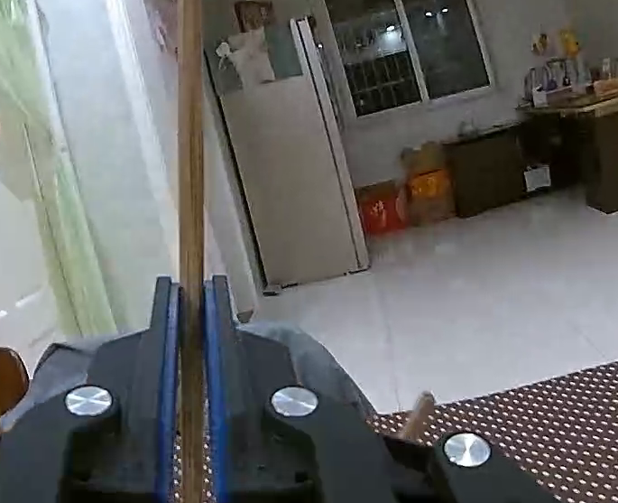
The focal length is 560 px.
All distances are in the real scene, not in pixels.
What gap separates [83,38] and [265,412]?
2.342m

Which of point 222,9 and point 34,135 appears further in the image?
point 222,9

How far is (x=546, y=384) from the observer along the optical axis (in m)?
0.550

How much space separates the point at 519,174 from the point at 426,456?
432.2 centimetres

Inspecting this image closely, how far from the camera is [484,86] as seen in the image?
4.240 m

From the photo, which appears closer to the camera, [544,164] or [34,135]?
[34,135]

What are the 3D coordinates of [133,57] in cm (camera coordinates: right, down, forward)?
(-69.3, -77.4, 207.4)

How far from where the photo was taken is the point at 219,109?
3487 millimetres

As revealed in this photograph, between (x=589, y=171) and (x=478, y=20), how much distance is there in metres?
1.586

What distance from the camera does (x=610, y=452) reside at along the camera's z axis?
41.4 cm

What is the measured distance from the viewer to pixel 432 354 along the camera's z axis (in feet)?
7.371

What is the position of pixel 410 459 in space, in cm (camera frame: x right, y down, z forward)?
(1.7, 3.3, 8.4)

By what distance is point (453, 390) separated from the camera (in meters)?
1.921

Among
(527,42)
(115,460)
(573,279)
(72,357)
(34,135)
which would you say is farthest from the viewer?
(527,42)

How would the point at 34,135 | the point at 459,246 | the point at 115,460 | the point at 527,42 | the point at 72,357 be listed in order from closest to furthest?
the point at 115,460, the point at 72,357, the point at 34,135, the point at 459,246, the point at 527,42

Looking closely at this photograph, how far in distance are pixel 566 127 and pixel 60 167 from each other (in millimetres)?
3358

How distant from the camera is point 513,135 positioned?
4.008m

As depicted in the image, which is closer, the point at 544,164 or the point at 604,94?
the point at 604,94

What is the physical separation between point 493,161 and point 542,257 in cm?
134.9

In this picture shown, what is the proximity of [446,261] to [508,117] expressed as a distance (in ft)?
5.342

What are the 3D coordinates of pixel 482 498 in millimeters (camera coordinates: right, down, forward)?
(25, 34, 69)

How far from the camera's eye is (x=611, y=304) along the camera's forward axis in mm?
2129

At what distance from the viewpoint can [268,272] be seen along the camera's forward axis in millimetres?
3711
